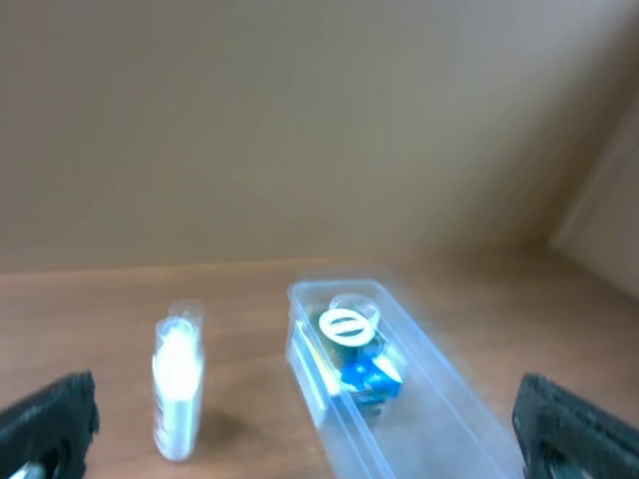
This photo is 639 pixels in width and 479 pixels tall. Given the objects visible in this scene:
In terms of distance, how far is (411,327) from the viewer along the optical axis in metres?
0.506

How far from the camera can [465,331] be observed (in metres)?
0.672

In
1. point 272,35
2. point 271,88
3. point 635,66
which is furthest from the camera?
point 635,66

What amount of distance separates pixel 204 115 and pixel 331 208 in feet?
0.865

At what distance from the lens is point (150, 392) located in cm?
46.1

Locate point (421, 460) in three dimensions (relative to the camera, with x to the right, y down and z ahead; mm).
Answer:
(106, 231, 452)

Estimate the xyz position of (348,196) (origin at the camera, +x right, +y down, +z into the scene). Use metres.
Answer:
(0.049, -0.073, 0.739)

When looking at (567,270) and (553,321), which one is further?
(567,270)

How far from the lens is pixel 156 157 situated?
0.580 metres

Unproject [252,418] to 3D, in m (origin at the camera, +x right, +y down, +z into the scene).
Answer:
(-0.071, 0.190, 0.459)

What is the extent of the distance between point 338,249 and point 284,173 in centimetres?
19.5

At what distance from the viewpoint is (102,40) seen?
0.485 m

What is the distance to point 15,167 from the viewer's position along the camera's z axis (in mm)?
519

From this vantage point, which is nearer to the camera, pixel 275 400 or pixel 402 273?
pixel 275 400

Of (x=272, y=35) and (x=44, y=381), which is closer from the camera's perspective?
(x=44, y=381)

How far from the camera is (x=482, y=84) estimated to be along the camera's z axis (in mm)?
721

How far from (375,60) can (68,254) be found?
517 mm

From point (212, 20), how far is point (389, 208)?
1.390ft

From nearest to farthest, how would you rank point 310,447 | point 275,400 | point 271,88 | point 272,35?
point 310,447 → point 275,400 → point 272,35 → point 271,88

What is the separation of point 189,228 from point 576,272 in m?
0.805

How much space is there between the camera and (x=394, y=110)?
0.683 metres

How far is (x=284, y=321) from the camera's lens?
0.607 metres

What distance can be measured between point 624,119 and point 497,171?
0.988ft
